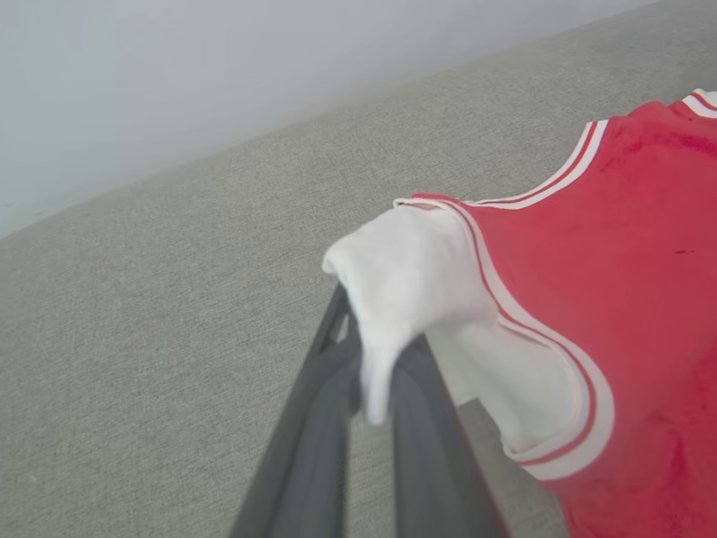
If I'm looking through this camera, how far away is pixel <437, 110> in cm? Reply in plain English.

It's about 37.2 centimetres away.

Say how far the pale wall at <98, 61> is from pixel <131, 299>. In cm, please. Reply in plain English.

They're about 33.6 centimetres apart.

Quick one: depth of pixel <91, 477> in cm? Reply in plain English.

Looks like 23.3 centimetres.

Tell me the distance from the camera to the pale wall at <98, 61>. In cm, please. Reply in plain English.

Maybe 47.7 centimetres.

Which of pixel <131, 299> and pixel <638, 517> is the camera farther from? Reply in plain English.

Probably pixel <131, 299>.

